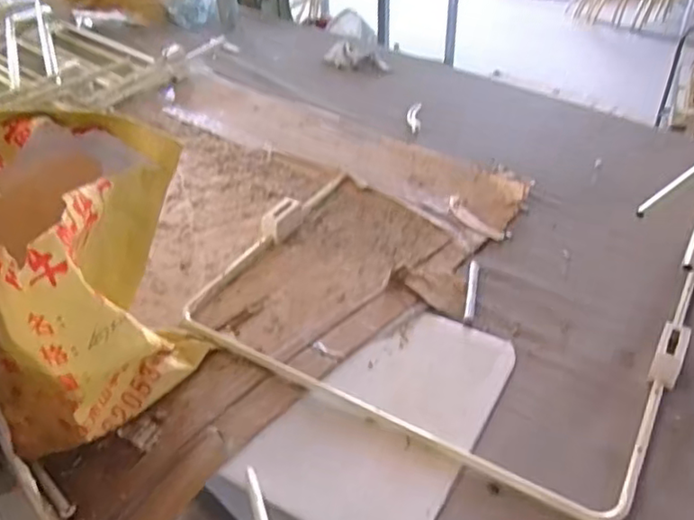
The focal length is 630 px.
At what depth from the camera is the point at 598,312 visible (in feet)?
3.207

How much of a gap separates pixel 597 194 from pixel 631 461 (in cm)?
63.5

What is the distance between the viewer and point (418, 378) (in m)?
0.901

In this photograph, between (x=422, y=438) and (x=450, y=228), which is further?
(x=450, y=228)

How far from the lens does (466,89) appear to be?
1676 millimetres

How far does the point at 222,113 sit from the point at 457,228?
30.28 inches

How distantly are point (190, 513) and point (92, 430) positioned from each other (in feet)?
2.608

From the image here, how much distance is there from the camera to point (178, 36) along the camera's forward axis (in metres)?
2.190

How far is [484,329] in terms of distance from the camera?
0.972 m

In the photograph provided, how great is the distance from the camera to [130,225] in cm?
77.4

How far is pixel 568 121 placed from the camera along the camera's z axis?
1572 millimetres

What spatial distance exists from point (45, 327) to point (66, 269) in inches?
2.80

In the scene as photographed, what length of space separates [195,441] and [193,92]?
48.38 inches

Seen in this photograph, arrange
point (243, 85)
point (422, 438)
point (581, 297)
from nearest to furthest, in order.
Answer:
point (422, 438), point (581, 297), point (243, 85)

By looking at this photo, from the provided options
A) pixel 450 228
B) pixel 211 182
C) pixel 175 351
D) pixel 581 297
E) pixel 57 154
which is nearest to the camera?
pixel 57 154

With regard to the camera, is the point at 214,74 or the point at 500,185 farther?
the point at 214,74

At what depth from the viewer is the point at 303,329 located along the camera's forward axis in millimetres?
973

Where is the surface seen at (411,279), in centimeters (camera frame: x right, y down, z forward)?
(10.9, 3.3, 106.9)

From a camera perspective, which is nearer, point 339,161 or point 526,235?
point 526,235

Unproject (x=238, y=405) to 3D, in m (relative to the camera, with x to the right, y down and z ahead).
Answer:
(-0.148, 0.199, 0.865)

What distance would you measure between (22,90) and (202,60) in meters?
0.524

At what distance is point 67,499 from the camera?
797 millimetres

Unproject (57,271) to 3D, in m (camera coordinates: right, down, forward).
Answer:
(-0.277, 0.011, 0.603)
